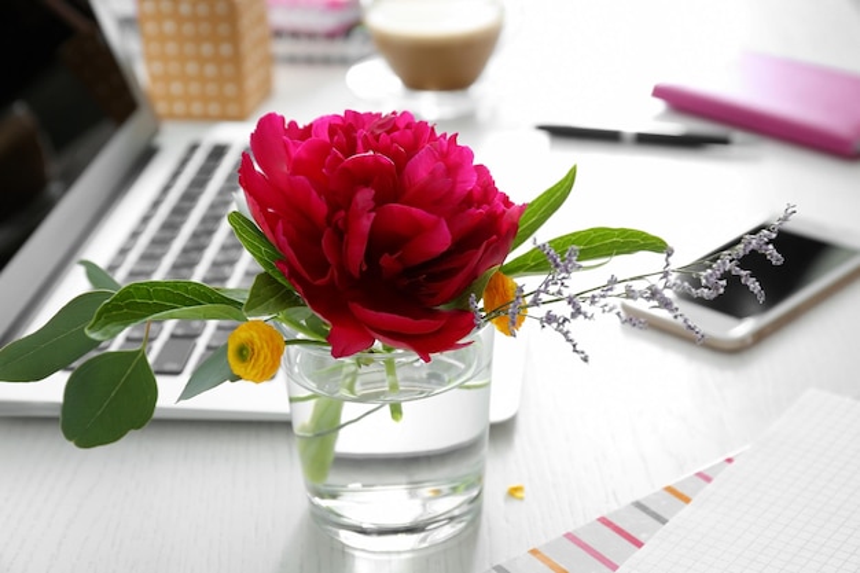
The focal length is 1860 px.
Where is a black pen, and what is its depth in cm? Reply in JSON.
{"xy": [640, 136], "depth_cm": 138.0}
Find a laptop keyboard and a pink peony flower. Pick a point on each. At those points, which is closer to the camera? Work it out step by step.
Laptop keyboard: at (187, 254), depth ≈ 114.6 cm
Pink peony flower: at (377, 224), depth ≈ 76.4 cm
Compare the depths: 76.4 < 114.6
Answer: pink peony flower
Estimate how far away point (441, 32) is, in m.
1.405
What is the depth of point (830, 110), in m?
1.371
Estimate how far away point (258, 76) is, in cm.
146.7
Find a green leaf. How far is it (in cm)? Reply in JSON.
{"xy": [587, 248], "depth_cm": 82.8}
